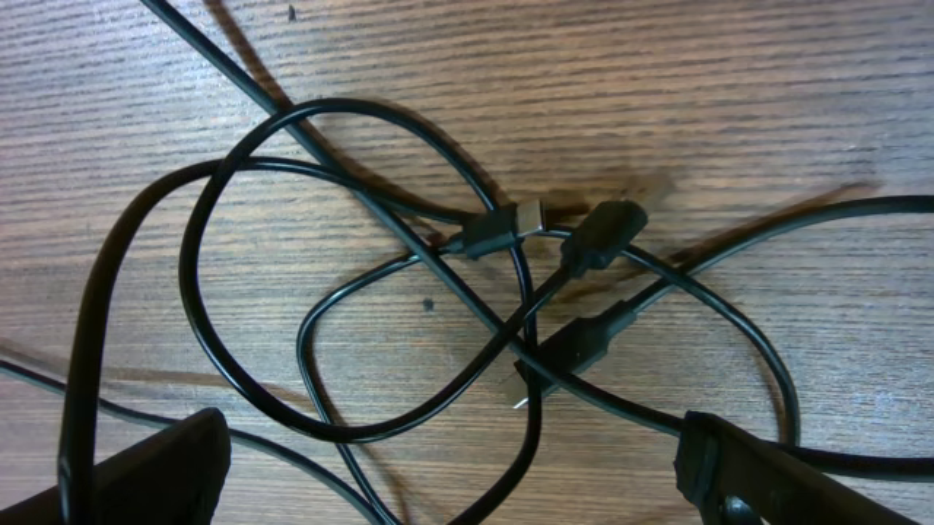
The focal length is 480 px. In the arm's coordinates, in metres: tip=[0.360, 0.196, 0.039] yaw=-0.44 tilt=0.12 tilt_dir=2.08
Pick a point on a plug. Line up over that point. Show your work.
Plug: at (575, 347)
Going straight down, the gripper lands at: (478, 326)
Error right in the image: about 0.026 m
Error up in the image: about 0.000 m
Image right, in the arm's axes = (cos(yaw), sin(yaw)) = (cos(-0.44), sin(-0.44)) = (0.905, -0.426)
Image up, in the arm's axes = (-sin(yaw), cos(yaw)) = (0.426, 0.905)
Move = error right * image right + error up * image up = 0.026 * (0.905, -0.426) + 0.000 * (0.426, 0.905) = (0.024, -0.011) m
New position = tip + move = (0.360, 0.196) + (0.024, -0.011) = (0.384, 0.185) m
Distance to move = sqrt(0.024^2 + (-0.011)^2) = 0.026 m
Lined up before the move (within 0.02 m)? 0.026 >= 0.02, so no
